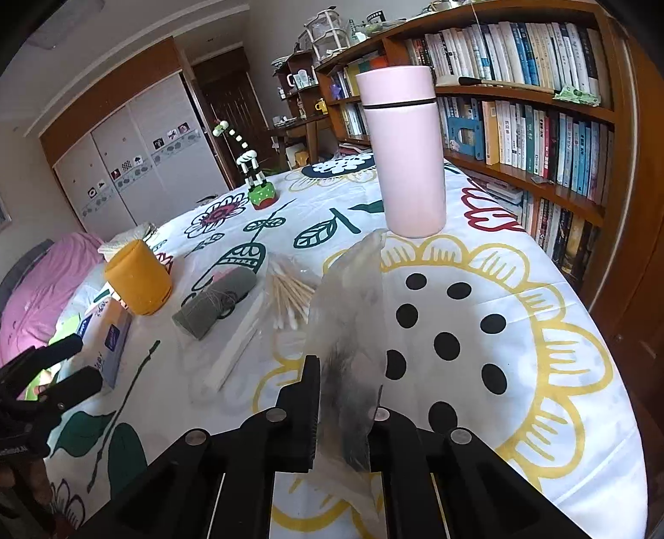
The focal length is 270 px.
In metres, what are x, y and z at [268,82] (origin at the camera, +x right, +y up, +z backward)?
(-0.938, 2.857, -3.179)

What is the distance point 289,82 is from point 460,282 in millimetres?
2465

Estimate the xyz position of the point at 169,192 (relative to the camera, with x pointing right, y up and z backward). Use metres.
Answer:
(-2.162, 1.089, -2.979)

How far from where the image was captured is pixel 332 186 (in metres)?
0.403

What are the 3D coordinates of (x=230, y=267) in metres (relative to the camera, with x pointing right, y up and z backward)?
(-0.119, 0.004, -0.297)

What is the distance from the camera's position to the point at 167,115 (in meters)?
2.489

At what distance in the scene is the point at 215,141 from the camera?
2.976 m

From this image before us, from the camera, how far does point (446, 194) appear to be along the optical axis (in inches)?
11.77

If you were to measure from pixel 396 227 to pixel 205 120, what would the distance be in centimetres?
360.1

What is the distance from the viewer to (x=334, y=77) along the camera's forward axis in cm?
133.7

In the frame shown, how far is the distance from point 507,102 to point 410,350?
78.7 centimetres

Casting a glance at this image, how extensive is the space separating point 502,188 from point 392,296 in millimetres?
785

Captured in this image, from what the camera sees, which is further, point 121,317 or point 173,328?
point 121,317

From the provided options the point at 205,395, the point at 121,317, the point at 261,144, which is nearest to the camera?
the point at 205,395

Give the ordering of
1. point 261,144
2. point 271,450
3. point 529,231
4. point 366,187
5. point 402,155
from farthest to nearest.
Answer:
1. point 261,144
2. point 529,231
3. point 366,187
4. point 402,155
5. point 271,450

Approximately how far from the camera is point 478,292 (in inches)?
6.86

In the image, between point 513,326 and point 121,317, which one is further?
point 121,317

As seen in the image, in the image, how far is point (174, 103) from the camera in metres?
2.450

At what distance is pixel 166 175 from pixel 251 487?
3805 millimetres

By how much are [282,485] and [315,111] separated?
234.5 cm

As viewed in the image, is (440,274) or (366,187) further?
(366,187)

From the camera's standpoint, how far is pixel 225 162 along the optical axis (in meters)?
3.305

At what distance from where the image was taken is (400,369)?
5.81 inches
